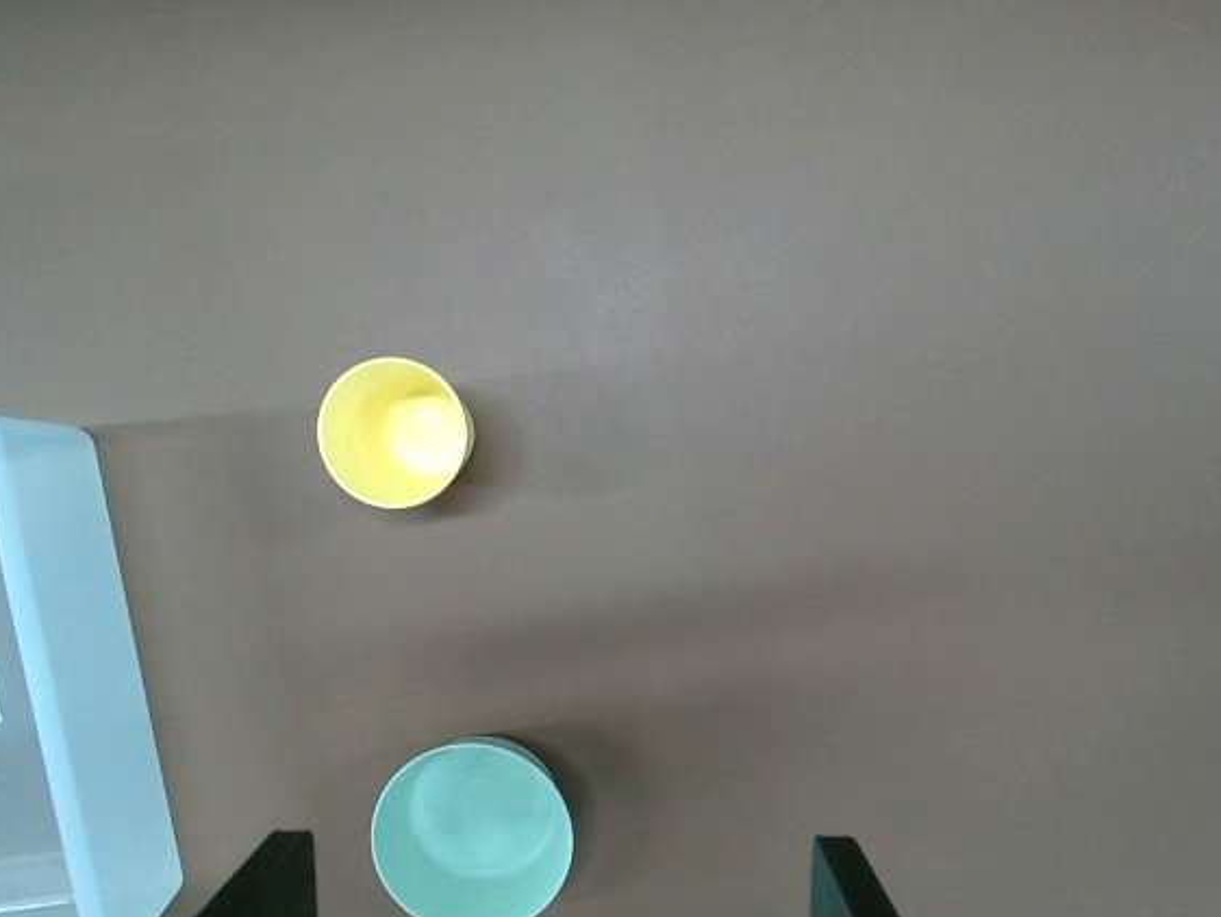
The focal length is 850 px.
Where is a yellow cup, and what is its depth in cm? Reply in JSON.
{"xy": [394, 429], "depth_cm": 50.6}
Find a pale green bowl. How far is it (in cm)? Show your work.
Location: (472, 820)
Edges: (383, 883), (560, 795)
Apparent span = √((560 - 383)² + (883 - 795)²) = 198 px
Physical span ≈ 11.8 cm
Distance = focal length · physical span / apparent span = 850 · 11.8 / 198 = 50.7 cm
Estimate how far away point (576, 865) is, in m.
0.55
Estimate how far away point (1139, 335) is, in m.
0.51
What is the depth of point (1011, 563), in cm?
52.3
